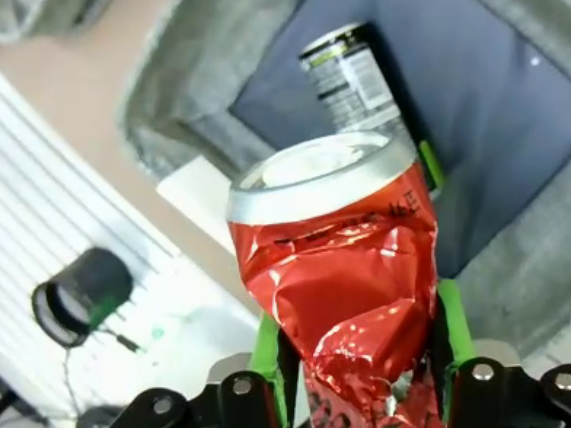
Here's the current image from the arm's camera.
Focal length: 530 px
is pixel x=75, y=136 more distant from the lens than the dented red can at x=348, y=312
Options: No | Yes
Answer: Yes
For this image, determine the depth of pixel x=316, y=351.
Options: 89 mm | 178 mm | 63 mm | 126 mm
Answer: 126 mm
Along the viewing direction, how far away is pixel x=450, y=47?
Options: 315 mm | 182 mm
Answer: 315 mm
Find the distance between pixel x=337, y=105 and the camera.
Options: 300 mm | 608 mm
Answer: 300 mm
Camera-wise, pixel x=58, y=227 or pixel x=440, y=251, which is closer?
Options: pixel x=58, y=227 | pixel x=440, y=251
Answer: pixel x=440, y=251
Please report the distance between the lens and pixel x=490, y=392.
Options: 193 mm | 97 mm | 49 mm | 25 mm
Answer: 97 mm
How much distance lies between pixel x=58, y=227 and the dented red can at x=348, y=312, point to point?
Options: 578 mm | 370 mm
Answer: 578 mm
